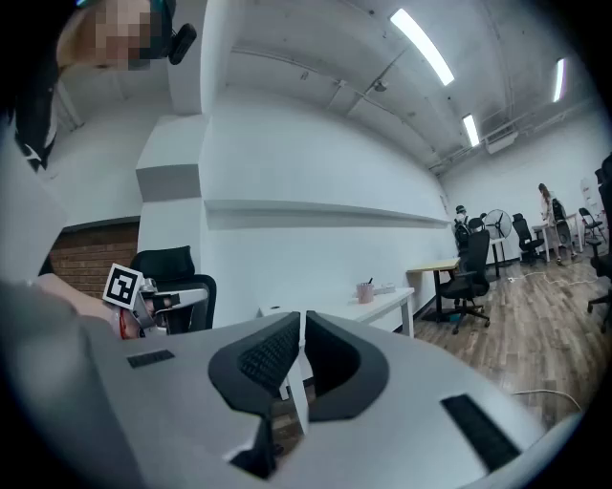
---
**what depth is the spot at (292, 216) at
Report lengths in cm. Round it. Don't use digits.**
One hundred twenty-three centimetres

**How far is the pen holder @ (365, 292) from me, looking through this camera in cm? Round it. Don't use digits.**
Seventy-two centimetres

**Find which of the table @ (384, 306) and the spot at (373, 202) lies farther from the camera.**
The spot at (373, 202)

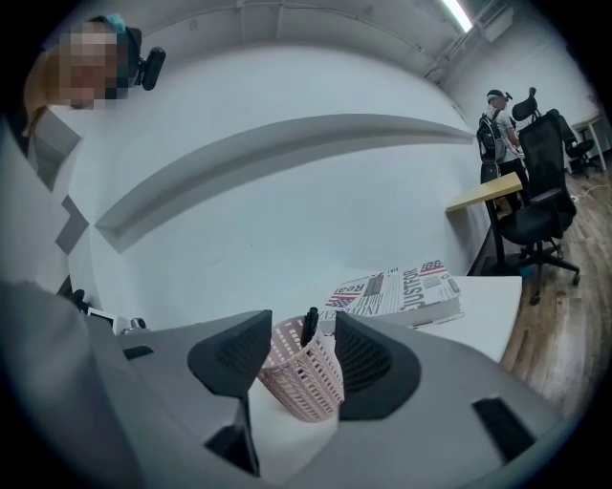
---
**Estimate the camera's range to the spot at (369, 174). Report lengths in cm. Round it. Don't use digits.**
Eighty centimetres

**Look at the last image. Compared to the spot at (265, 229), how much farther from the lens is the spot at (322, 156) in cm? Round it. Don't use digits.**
Twelve centimetres

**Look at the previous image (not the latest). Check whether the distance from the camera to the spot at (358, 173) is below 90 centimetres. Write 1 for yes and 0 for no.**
0

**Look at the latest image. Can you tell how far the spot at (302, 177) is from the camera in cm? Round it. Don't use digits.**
Seventy-one centimetres

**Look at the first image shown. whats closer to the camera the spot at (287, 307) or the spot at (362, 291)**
The spot at (362, 291)

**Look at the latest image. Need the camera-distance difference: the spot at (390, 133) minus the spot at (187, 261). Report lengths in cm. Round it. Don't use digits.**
Thirty-eight centimetres

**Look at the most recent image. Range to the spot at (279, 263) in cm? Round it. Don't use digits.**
Sixty-two centimetres

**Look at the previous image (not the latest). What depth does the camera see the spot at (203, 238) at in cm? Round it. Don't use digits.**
Eighty centimetres

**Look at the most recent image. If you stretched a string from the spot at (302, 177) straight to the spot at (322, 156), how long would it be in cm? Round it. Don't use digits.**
Twenty centimetres

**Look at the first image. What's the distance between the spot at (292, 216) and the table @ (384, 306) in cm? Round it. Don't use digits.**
Ninety-six centimetres

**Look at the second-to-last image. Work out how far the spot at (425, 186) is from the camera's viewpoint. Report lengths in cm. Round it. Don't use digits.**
Two hundred fifty-nine centimetres

